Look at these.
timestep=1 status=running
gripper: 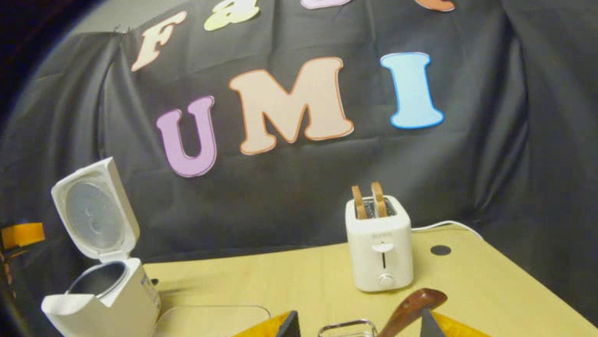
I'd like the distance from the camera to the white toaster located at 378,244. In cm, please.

~38.1 cm.

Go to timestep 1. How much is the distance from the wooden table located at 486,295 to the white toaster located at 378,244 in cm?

~23.9 cm.

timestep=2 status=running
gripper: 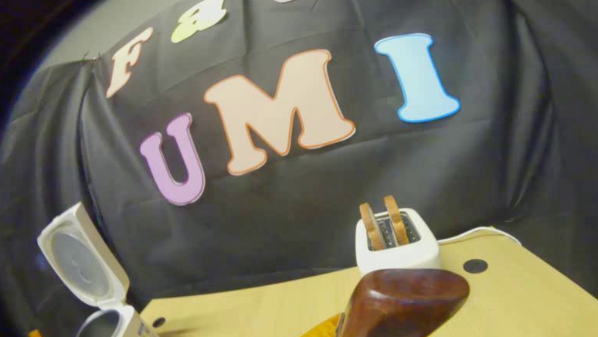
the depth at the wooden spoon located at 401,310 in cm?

~4.9 cm.

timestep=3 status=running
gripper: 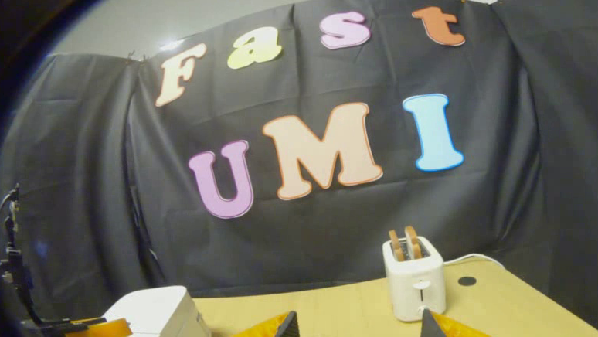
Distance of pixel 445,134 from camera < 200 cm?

Yes.

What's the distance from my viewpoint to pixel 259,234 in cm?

~82.2 cm.

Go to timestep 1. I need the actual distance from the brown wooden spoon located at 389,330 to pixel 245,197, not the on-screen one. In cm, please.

~66.1 cm.

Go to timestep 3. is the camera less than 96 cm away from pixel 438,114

Yes.

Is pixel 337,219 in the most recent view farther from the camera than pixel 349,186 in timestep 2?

Yes.

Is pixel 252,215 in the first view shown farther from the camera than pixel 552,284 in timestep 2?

Yes.

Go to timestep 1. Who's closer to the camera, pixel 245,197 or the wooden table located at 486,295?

The wooden table located at 486,295.

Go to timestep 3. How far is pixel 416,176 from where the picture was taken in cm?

~72.4 cm.

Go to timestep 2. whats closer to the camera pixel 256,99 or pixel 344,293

Pixel 344,293.

